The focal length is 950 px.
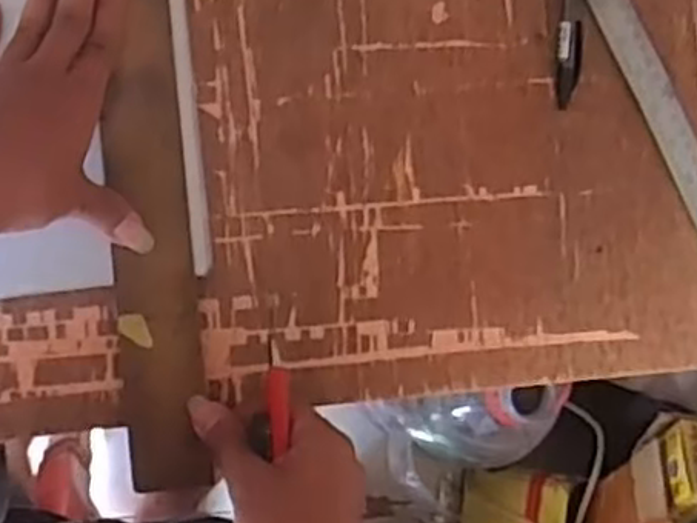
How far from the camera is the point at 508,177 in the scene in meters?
0.610

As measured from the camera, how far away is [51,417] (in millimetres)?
555

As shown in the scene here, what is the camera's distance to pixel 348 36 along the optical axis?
0.581m

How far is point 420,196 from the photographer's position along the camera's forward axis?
596mm

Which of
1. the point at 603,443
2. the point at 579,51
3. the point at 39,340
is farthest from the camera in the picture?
the point at 603,443

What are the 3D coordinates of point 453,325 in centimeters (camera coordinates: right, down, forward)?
(6.4, 3.8, 61.0)

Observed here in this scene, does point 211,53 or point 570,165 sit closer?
point 211,53

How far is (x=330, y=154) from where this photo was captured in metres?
0.582

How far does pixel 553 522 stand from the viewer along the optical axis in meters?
1.236

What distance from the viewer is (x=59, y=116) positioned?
19.11 inches

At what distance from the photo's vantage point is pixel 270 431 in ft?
1.781

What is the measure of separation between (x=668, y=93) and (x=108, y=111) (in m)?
0.354

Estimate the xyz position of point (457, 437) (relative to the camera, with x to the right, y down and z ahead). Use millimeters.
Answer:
(130, 212, 1213)

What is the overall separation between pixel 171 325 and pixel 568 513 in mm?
811

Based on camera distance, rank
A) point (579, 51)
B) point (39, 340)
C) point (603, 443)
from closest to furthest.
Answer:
point (39, 340) < point (579, 51) < point (603, 443)

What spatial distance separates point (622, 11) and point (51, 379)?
0.418 meters

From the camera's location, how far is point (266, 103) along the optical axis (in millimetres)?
571

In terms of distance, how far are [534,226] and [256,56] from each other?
8.08 inches

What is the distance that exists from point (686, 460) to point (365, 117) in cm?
63.3

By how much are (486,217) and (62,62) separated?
0.905 feet

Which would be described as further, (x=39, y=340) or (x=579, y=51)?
(x=579, y=51)

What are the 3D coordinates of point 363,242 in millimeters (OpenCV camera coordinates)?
(9, -12, 591)

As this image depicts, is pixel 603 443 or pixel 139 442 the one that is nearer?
pixel 139 442
